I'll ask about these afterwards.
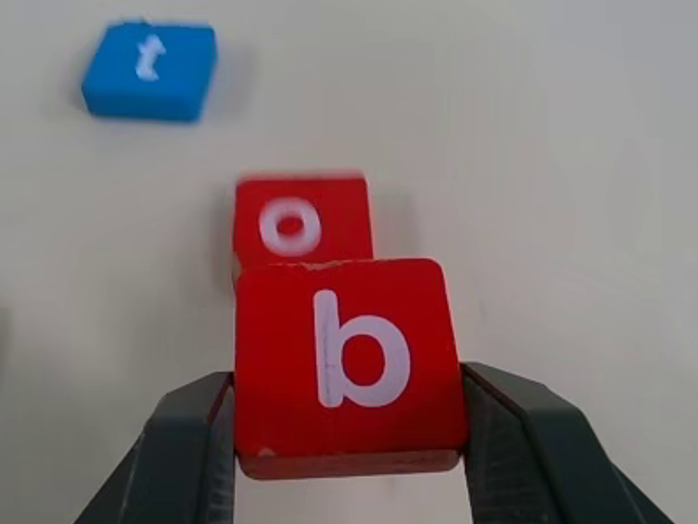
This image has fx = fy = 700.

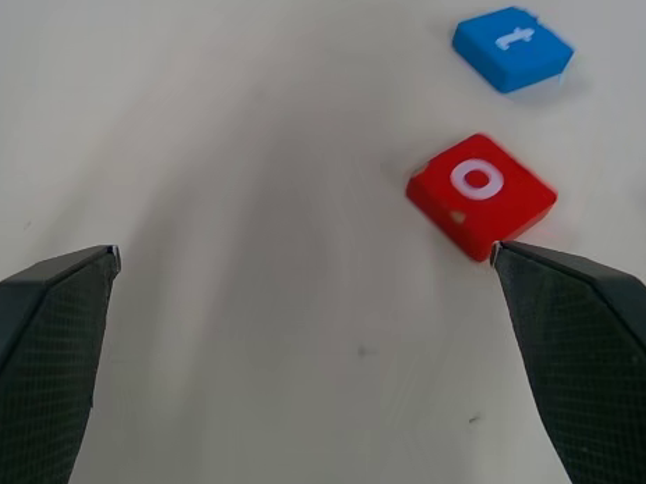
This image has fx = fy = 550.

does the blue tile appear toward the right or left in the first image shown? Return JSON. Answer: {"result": "left"}
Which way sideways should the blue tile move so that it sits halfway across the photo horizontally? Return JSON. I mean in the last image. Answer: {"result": "left"}
